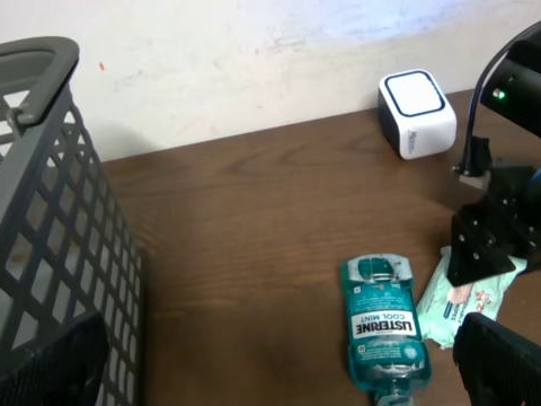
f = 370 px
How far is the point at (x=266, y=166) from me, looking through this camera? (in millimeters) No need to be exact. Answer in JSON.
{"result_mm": 596}

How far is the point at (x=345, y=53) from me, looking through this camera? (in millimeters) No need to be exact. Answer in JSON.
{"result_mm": 600}

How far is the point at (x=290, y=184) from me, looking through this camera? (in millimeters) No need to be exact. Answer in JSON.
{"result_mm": 555}

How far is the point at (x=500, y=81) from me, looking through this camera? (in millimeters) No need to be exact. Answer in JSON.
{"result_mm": 277}

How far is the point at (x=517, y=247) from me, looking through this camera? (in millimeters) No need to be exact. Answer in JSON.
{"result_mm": 297}

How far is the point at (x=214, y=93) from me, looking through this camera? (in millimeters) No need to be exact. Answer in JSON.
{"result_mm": 620}

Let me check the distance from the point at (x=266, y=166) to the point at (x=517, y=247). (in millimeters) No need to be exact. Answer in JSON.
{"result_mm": 379}

